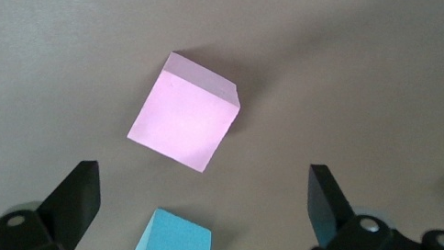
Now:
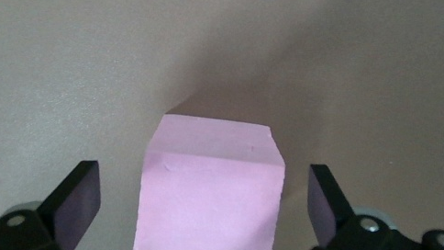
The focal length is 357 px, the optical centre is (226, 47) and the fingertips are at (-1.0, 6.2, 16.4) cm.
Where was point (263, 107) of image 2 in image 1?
[236, 71]
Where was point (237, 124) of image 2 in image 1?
[217, 75]
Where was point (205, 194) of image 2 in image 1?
[188, 107]
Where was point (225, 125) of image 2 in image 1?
[209, 73]
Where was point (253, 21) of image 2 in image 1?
[256, 13]
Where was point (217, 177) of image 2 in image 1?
[199, 100]
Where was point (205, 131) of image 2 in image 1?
[198, 72]
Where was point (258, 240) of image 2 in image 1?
[208, 144]
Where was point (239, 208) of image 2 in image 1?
[205, 122]
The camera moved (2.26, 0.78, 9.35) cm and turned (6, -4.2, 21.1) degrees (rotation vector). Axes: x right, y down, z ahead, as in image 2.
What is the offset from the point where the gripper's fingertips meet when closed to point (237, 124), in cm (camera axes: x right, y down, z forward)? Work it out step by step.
Match in image 1: (217, 75)
Lens distortion: small, but the parallax is too slight for a reliable depth
Estimated depth: about 20.8 cm
Right of the camera = (x - centre x) * depth / focal length = (237 - 226) * 20.8 / 357 = 0.6 cm
Down from the camera = (y - centre y) * depth / focal length = (124 - 47) * 20.8 / 357 = 4.5 cm
From the fingertips = (right, down, depth) - fingertips = (0.6, 4.5, 20.8) - (-1.0, 6.2, 16.4) = (1.6, -1.7, 4.4) cm
If I closed now, would that point be between the fingertips? no
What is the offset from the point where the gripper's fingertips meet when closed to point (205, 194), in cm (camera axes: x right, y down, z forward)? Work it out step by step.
Match in image 1: (188, 107)
Lens distortion: small
Without the rotation = (188, 107) rotated by (-6, 4.2, -21.1) degrees = (245, 150)
Shift in y = 150 - 194 = -44 px
Pixels from centre = 150 - 47 = 103 px
Depth = (focal length * move down - pixels from centre * move ahead) / shift = (357 * 0.78 - 103 * 9.35) / (-44) = (278.46 - 963.05) / (-44) = -684.59 / (-44) = 15.6 cm
Right of the camera = (x - centre x) * depth / focal length = (205 - 226) * 15.6 / 357 = -0.9 cm
Down from the camera = (y - centre y) * depth / focal length = (194 - 47) * 15.6 / 357 = 6.4 cm
From the fingertips = (right, down, depth) - fingertips = (-0.9, 6.4, 15.6) - (-1.0, 6.2, 16.4) = (0.1, 0.2, -0.8) cm
If I closed now, would that point be between the fingertips? yes
